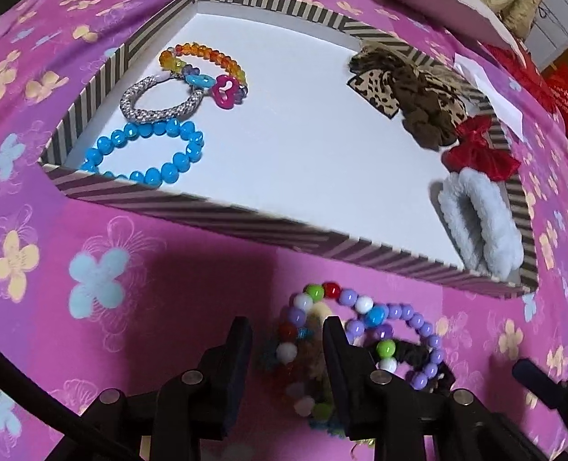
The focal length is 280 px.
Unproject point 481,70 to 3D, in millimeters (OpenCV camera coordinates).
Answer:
(320, -275, 317)

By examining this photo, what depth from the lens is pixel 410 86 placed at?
20.3cm

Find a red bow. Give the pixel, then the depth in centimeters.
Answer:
[478, 148], 20.8 centimeters

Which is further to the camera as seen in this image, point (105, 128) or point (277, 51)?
point (277, 51)

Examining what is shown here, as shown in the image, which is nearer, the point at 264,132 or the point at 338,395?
the point at 338,395

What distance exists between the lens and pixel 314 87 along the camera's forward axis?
0.199 meters

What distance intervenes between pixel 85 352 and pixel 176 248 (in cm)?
7.4

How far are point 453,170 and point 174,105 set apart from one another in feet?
0.734

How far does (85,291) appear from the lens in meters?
0.114

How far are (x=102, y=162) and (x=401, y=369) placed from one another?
8.42 inches

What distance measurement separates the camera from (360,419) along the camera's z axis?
0.199 feet

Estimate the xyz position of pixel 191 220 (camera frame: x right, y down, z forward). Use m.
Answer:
(-0.045, -0.005, 0.130)

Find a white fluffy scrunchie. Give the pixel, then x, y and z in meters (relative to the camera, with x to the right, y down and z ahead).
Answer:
(478, 216), at (0.138, -0.013, 0.165)

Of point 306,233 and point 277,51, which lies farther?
point 277,51

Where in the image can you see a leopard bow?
(405, 84)

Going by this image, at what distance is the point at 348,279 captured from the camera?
0.151 meters

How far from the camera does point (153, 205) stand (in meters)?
0.119

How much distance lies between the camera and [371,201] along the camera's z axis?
0.172 meters

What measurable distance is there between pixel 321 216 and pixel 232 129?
7.8 centimetres

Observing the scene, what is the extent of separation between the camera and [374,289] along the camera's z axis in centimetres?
15.3
